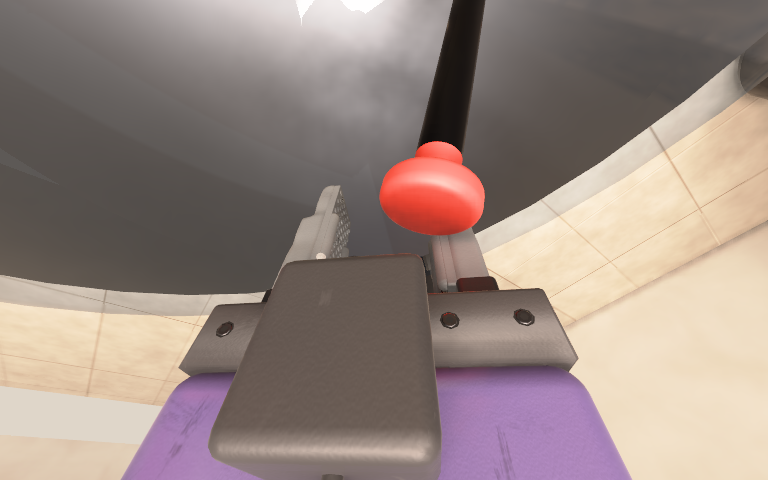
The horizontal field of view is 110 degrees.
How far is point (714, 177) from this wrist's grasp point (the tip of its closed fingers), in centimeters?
191.3

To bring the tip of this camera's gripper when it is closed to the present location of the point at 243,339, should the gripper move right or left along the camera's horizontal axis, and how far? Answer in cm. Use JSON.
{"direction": "left", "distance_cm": 3.9}

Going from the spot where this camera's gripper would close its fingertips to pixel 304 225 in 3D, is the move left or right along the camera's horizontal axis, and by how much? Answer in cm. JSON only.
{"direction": "left", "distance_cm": 3.8}

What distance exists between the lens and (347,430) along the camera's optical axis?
3.4 cm

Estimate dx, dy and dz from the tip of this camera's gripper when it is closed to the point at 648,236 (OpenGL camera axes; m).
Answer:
(1.453, -0.003, -1.322)

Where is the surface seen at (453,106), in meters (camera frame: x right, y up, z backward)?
(0.027, 0.052, -0.104)

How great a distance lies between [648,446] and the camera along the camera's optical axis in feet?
4.828

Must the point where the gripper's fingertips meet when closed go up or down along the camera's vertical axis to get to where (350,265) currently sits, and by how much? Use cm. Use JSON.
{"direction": "down", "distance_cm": 2.8}

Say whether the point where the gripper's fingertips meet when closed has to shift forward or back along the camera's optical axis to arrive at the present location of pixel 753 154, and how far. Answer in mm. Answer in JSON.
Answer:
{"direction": "forward", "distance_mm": 1035}

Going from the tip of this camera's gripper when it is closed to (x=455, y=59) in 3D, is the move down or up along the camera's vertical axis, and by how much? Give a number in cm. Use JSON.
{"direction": "up", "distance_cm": 5.6}

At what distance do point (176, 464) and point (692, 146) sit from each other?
179.0cm

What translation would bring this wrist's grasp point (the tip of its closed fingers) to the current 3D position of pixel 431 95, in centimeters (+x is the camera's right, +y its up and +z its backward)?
(1.9, 3.9, 4.2)

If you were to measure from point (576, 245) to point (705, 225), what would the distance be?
2.275ft

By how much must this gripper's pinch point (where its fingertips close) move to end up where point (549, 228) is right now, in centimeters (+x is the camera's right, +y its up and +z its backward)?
(84.9, 3.7, -122.5)

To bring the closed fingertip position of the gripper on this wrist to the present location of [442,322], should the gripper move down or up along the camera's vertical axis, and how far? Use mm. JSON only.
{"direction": "down", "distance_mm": 43}

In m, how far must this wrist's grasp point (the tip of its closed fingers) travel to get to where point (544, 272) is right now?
1.754

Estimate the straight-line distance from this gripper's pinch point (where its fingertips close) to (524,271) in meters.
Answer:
1.667

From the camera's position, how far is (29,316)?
1.500 m

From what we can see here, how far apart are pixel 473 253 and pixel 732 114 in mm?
1733

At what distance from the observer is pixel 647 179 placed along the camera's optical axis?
1233 millimetres
